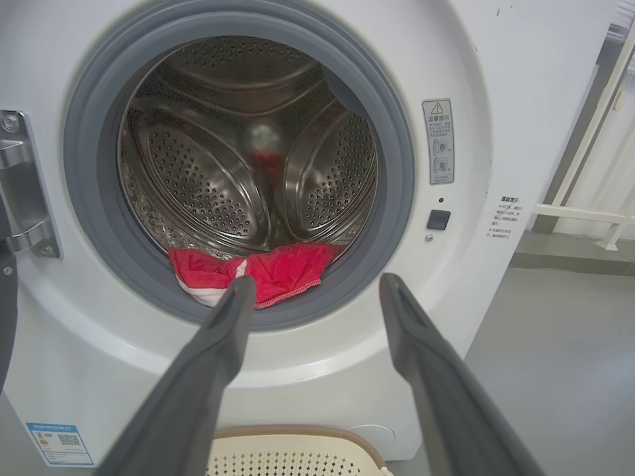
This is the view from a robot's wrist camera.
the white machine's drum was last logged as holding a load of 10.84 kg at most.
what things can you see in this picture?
there's a white front-loading washer with red and white fabric in it, a cream basket with holes, some stickers, a white metal frame off to the right and two dark gripper fingers.
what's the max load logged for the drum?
the drum's max load was logged as 10.84 kg.
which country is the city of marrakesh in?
morocco
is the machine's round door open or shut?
open
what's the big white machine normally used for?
it's used for washing clothes and other laundry.
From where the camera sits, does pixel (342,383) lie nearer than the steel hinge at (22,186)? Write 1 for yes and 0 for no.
0
